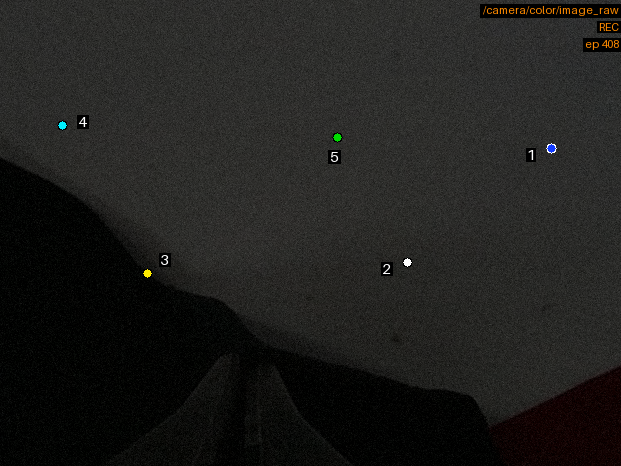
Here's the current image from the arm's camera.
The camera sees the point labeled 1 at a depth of 331 millimeters.
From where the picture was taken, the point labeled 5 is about 385 millimeters away.
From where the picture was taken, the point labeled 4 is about 489 millimeters away.
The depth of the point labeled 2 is 345 millimeters.
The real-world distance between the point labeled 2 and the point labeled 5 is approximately 88 millimeters.
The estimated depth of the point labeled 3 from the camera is 414 millimeters.
